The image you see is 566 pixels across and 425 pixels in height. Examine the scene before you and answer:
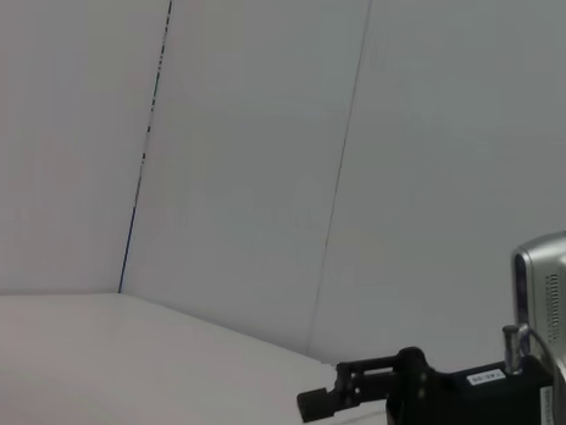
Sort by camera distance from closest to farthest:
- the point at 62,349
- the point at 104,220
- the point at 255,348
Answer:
the point at 62,349 < the point at 255,348 < the point at 104,220

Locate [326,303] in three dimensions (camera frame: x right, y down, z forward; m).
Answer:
(0.061, 0.128, 1.047)

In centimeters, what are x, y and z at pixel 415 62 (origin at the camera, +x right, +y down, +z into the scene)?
(17.6, -19.9, 97.7)

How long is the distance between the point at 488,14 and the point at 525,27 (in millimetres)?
52

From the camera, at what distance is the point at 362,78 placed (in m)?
1.022

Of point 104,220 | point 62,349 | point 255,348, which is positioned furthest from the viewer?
point 104,220

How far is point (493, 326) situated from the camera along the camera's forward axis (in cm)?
91.1

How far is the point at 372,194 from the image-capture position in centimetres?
100.9

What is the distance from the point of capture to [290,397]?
0.845 meters

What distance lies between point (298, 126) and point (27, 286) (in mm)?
466

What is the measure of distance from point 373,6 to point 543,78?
26.1cm

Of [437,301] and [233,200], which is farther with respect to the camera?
[233,200]

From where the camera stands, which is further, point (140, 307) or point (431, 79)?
point (140, 307)

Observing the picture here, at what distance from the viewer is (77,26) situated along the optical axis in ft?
3.653

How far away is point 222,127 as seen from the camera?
115.6 centimetres

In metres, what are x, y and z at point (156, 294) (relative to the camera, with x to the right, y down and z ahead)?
(-0.205, 0.134, 1.222)

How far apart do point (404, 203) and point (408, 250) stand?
6.3 cm

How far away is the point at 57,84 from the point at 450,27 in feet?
1.870

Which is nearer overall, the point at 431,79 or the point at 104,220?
the point at 431,79

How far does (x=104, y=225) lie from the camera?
1212 millimetres

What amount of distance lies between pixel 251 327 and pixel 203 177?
0.248 metres

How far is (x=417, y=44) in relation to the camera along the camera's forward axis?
3.205 ft

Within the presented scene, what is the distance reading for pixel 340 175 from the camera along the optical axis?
1037 millimetres
